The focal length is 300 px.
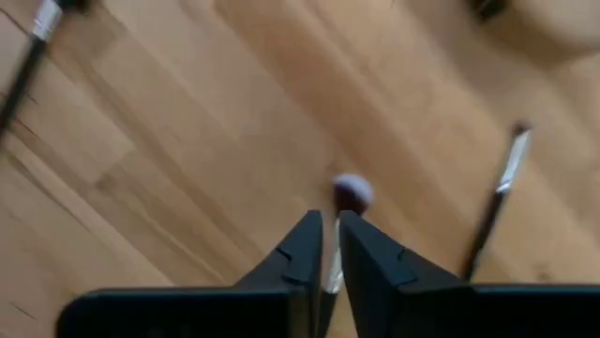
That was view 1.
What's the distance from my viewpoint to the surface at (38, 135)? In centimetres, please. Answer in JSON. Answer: {"result_cm": 16.9}
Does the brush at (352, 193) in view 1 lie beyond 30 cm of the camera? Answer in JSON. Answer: {"result": false}
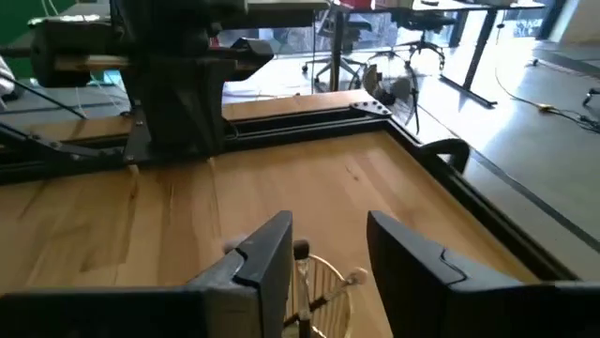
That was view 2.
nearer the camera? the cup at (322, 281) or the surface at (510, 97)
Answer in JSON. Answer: {"result": "cup at (322, 281)"}
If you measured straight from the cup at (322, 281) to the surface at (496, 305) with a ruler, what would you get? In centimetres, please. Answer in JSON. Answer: {"result_cm": 26.9}
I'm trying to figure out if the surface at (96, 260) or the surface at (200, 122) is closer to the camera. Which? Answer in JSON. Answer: {"result": "surface at (200, 122)"}
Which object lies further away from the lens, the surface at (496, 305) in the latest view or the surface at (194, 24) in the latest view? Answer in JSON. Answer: {"result": "surface at (194, 24) in the latest view"}
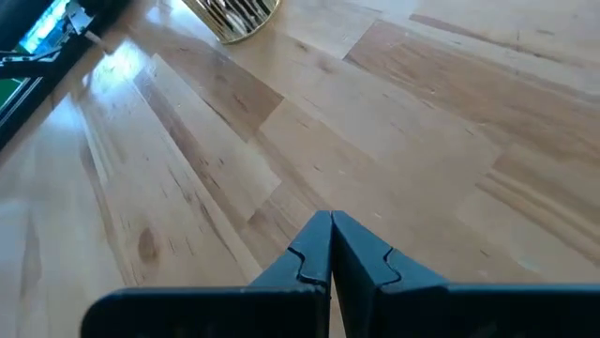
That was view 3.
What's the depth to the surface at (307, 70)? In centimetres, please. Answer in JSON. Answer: {"result_cm": 21.9}
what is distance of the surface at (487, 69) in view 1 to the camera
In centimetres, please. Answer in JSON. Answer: {"result_cm": 19.7}
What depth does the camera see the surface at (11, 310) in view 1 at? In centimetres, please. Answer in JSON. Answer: {"result_cm": 17.4}
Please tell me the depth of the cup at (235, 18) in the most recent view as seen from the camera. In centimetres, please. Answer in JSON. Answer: {"result_cm": 26.2}
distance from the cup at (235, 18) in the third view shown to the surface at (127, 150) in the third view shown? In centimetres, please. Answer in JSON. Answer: {"result_cm": 16.6}
